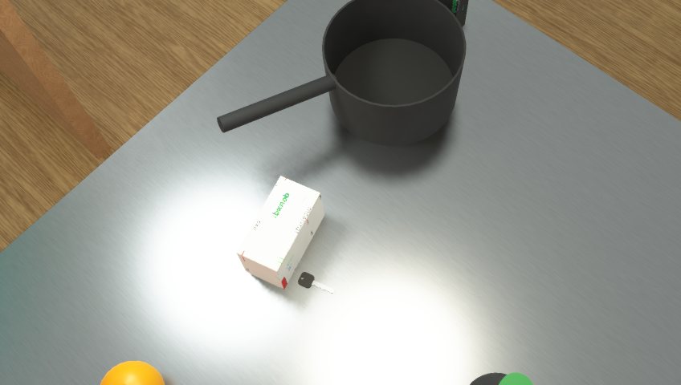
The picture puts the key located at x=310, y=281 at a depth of 1.018 meters.
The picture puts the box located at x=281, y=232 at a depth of 0.972 meters.
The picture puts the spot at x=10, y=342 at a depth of 1.008 meters.
